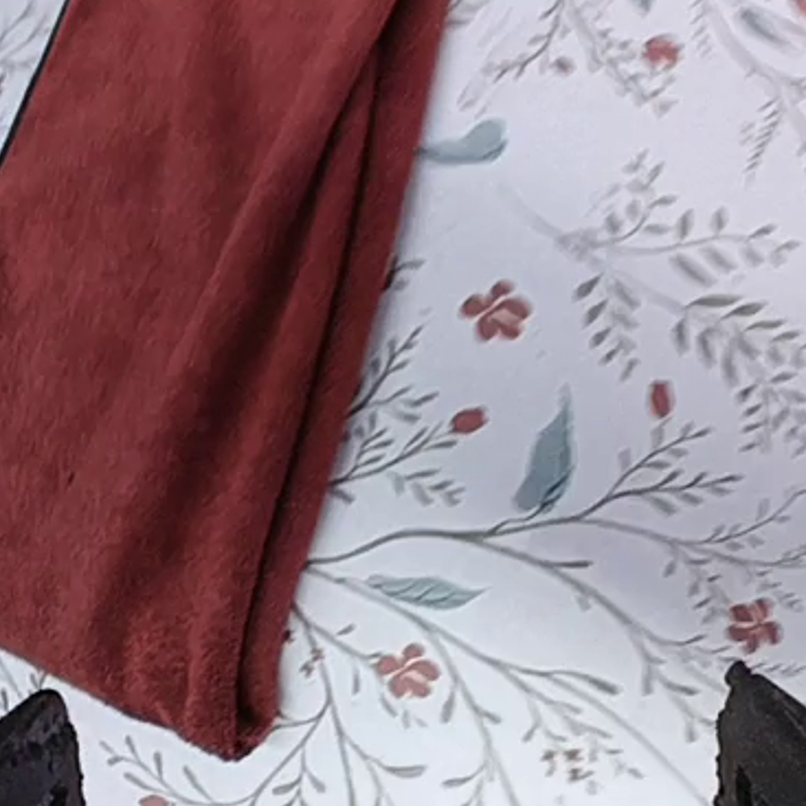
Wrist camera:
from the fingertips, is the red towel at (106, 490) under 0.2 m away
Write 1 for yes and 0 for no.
1
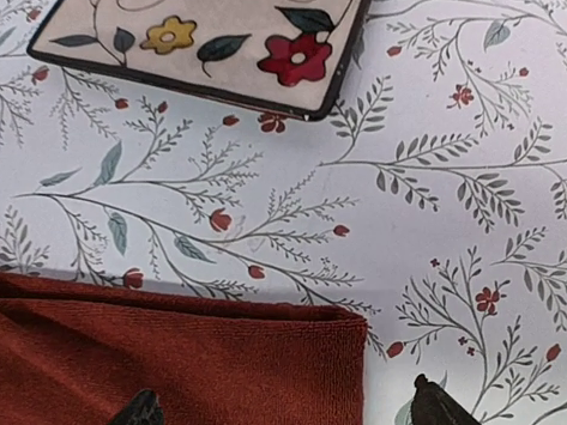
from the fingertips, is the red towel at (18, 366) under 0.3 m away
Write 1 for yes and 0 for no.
1
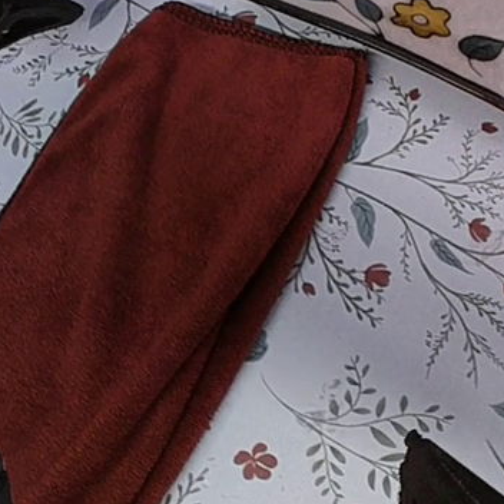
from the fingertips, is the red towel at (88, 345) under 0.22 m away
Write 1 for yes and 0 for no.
1
